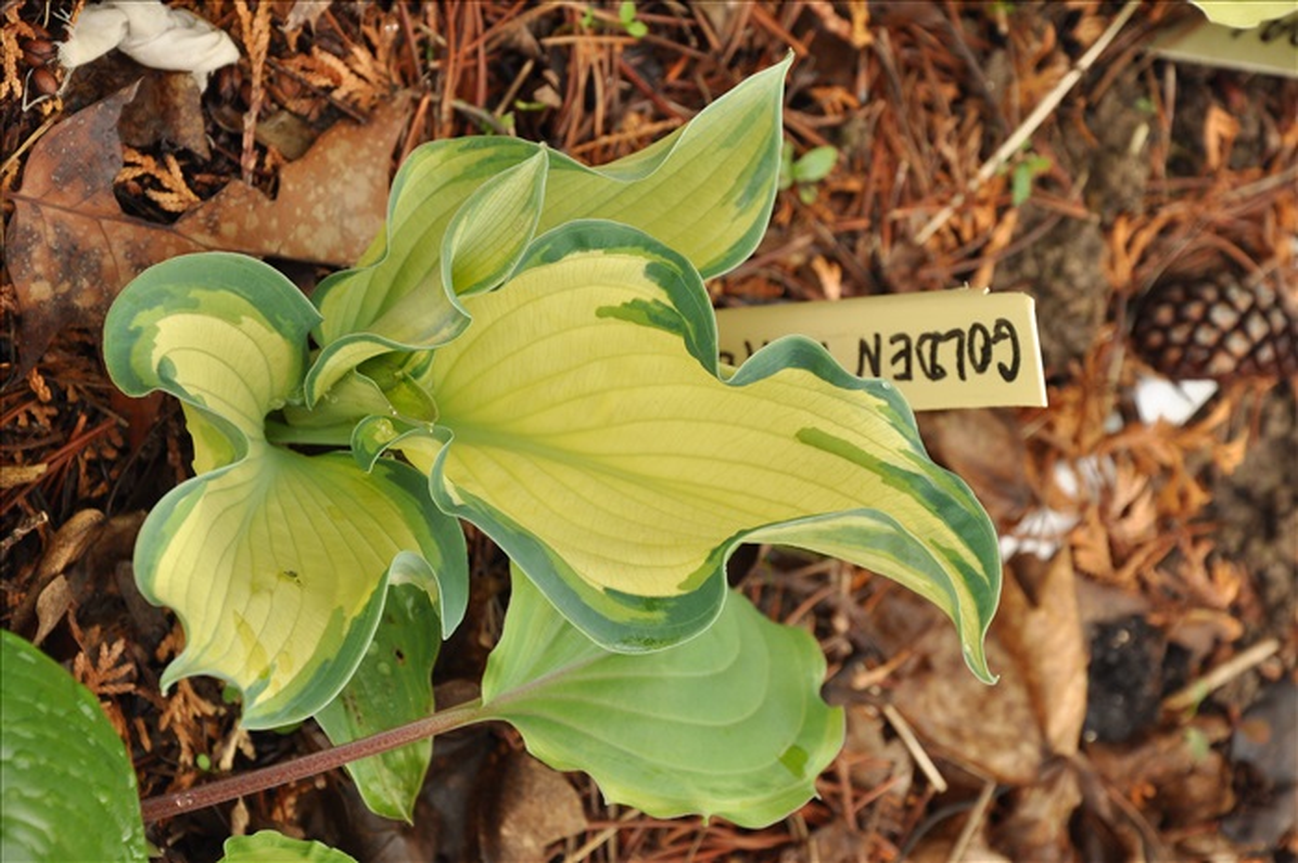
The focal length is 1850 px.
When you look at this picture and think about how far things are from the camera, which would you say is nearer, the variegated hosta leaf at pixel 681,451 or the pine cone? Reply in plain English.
In the comparison between the variegated hosta leaf at pixel 681,451 and the pine cone, the closer to the camera is the variegated hosta leaf.

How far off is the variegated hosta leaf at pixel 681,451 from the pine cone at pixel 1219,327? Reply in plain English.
The distance from the pine cone at pixel 1219,327 to the variegated hosta leaf at pixel 681,451 is 0.24 m.

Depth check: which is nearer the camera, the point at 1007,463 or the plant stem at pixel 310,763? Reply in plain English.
From the camera's viewpoint, the closer of the point at 1007,463 and the plant stem at pixel 310,763 is the plant stem at pixel 310,763.

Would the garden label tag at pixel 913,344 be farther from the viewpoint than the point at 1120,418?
no

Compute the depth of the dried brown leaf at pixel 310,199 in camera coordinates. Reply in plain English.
The dried brown leaf at pixel 310,199 appears at a camera distance of 0.40 m.

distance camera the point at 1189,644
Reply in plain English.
The point at 1189,644 is at a depth of 0.56 m.

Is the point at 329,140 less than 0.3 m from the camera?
no

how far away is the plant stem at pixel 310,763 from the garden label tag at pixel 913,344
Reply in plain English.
The 3D distance between the garden label tag at pixel 913,344 and the plant stem at pixel 310,763 comes to 0.16 m.

